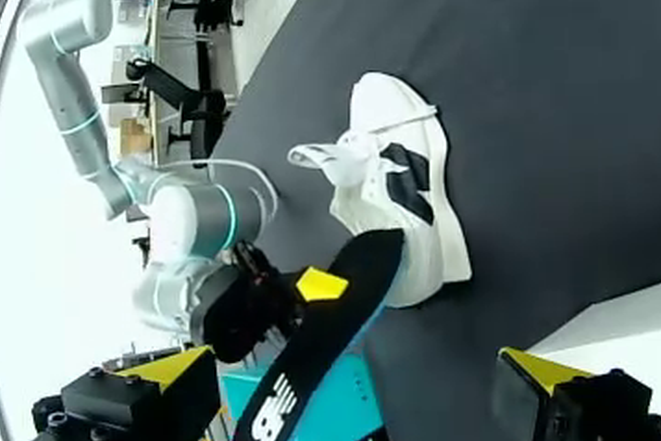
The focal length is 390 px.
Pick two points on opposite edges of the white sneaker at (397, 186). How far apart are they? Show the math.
Real size: about 24.0 cm
Endpoints: (350, 116), (461, 280)
Size in the image = sqrt((461 - 350)^2 + (280 - 116)^2) = 198 px
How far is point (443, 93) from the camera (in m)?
0.440
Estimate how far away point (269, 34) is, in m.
2.643
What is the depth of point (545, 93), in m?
0.336
